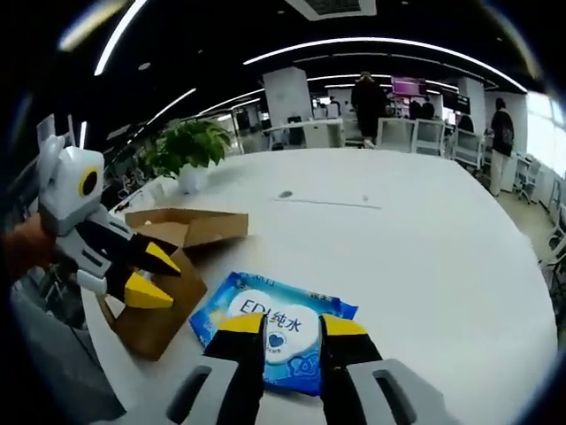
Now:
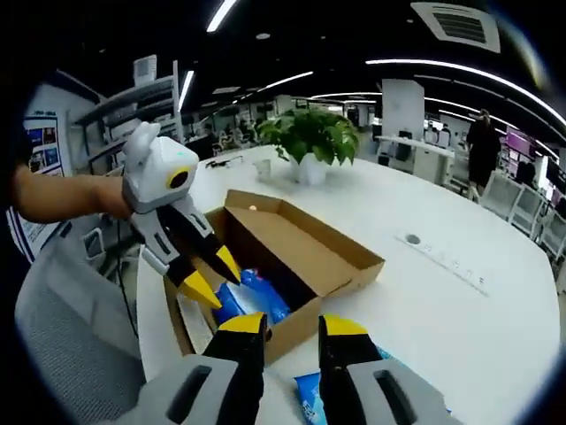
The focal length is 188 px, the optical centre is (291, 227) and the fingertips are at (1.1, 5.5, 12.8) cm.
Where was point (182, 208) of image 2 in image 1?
[100, 219]
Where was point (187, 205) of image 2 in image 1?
[104, 216]
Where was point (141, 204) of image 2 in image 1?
[61, 222]
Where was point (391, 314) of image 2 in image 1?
[268, 253]
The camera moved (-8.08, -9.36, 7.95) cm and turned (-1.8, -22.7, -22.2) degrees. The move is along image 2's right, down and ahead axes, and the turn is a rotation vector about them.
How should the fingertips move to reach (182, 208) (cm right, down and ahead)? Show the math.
Match in image 1: (100, 219)
Lens distortion: too large to triangulate
Estimated depth ≈ 19.2 cm
Right of the camera ≈ -12.7 cm
Down from the camera ≈ -2.2 cm
From the fingertips = (right, down, depth) - fingertips = (-12.7, -2.2, 19.2) - (1.1, 5.5, 12.8) = (-13.8, -7.7, 6.4) cm
Between the fingers? no
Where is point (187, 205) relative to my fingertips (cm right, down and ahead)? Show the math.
Match in image 1: (104, 216)
Lens distortion: too large to triangulate
Estimated depth ≈ 20.0 cm
Right of the camera ≈ -12.5 cm
Down from the camera ≈ -2.6 cm
From the fingertips = (right, down, depth) - fingertips = (-12.5, -2.6, 20.0) - (1.1, 5.5, 12.8) = (-13.6, -8.1, 7.2) cm
Between the fingers? no
